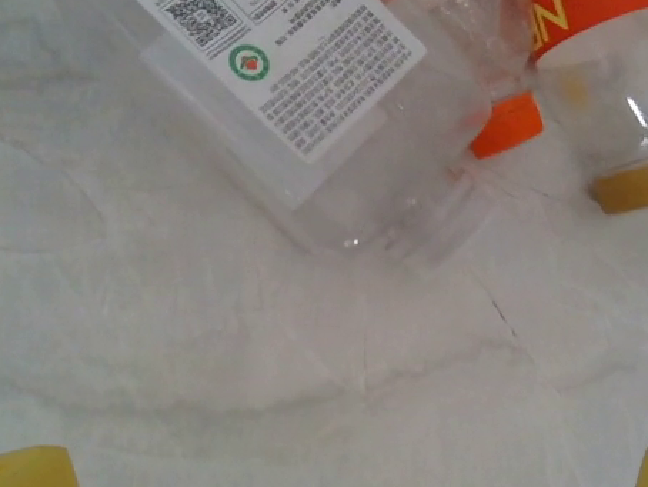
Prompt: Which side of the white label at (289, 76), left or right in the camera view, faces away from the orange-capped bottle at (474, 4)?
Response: Left

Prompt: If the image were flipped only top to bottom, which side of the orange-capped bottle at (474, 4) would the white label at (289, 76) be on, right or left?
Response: Left

